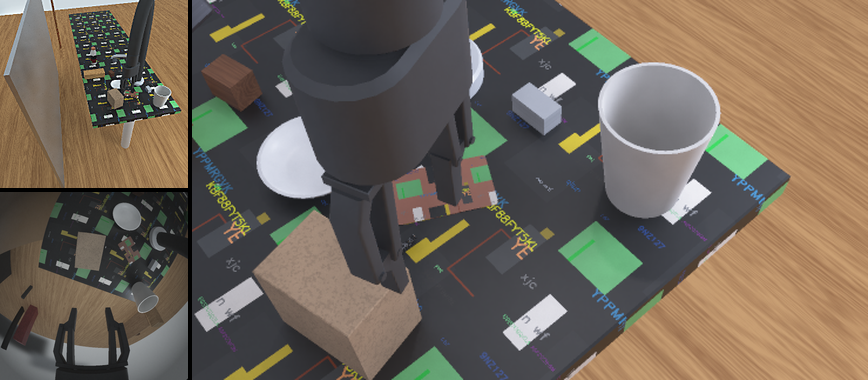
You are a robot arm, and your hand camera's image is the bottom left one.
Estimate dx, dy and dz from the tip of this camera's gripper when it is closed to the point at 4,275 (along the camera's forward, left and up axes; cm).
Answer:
(77.8, 171.2, 23.9)

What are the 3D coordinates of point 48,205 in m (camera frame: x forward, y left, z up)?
(0.368, 0.353, 0.645)

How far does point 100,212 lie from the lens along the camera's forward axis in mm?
177

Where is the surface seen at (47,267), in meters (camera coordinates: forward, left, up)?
(0.272, 0.172, 0.068)

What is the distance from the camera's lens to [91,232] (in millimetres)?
214

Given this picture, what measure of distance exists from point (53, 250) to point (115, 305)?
64.69 inches

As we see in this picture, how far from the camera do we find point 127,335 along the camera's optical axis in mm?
1841

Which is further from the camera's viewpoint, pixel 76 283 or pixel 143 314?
pixel 143 314

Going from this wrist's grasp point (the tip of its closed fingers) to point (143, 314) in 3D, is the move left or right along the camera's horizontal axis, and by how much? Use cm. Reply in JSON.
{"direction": "right", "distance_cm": 120.0}

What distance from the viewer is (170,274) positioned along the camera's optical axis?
4.174 feet

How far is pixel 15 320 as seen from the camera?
54.07 inches

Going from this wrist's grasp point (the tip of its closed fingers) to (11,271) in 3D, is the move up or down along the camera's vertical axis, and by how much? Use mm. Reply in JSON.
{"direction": "up", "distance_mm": 348}

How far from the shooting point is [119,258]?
10.38 inches

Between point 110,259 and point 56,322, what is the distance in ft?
7.986

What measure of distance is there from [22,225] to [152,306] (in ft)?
2.621

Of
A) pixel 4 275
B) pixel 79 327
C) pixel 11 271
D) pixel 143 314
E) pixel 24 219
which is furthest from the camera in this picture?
pixel 79 327

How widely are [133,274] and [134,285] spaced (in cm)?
4.7

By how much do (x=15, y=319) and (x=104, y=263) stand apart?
8.305 feet

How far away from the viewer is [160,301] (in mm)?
1743

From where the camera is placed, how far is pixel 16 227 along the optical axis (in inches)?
9.47

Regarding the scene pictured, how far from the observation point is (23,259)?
40.51 inches

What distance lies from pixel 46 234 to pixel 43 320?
104.63 inches

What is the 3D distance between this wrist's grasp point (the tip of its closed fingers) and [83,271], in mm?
172

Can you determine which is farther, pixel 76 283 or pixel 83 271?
pixel 76 283

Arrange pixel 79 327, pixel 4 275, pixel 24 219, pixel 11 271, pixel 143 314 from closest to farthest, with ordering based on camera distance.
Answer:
1. pixel 24 219
2. pixel 4 275
3. pixel 11 271
4. pixel 143 314
5. pixel 79 327

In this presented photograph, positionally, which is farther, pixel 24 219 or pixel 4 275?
pixel 4 275

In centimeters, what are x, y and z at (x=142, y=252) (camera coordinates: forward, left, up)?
(24.7, -17.3, 12.0)
